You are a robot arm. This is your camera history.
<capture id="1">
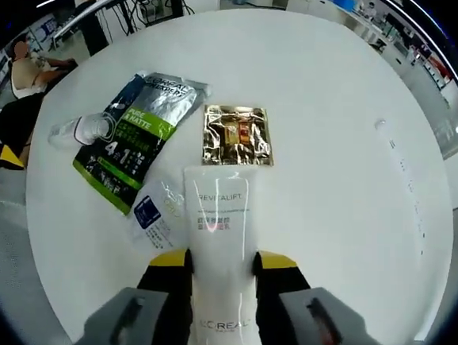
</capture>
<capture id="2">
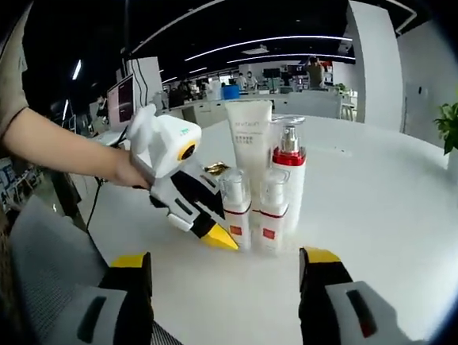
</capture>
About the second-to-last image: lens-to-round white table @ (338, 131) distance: 160 millimetres
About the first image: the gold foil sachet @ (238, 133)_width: 63 millimetres
